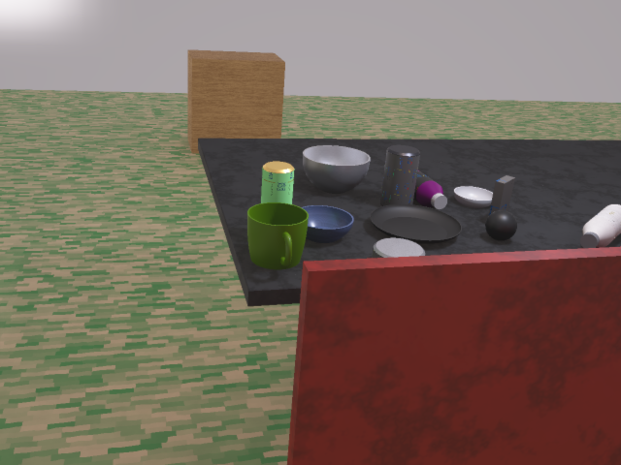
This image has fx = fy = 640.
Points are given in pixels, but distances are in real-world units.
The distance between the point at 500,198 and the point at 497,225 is 3.4 inches.
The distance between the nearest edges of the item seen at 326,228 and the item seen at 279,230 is 1.1 inches.
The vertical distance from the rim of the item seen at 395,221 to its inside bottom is 0.7 inches.
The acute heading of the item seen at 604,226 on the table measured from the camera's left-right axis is 51 deg.
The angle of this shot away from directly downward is 66 deg.
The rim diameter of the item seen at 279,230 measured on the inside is 3.7 inches.
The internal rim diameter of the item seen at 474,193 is 3.2 inches.
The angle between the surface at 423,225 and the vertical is 90 deg.
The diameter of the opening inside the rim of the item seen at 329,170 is 5.4 inches.
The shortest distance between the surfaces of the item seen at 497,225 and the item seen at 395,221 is 1.7 inches.
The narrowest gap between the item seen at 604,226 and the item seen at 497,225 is 4.4 inches.
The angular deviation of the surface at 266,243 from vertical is 5 deg.
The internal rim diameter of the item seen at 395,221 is 6.6 inches.
